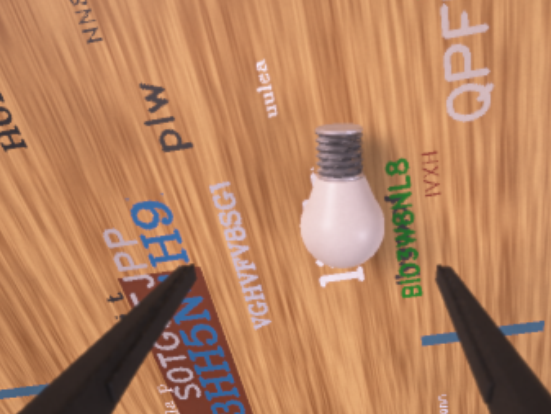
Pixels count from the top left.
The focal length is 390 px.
For point (321, 310) versus the bulb at (340, 202), the deeper object is point (321, 310).
Between the bulb at (340, 202) and point (321, 310), the distance is 7 centimetres.
In this image, the depth of point (0, 234) is roughly 19 centimetres.
When point (329, 115) and point (306, 357) are compared by distance to the camera, the closer is point (329, 115).
From where the picture was taken, point (497, 234) is about 15 centimetres away.
From point (306, 357) to point (0, 234) it is 15 centimetres.
Out of point (389, 38) and point (15, 35), closest to the camera is point (389, 38).
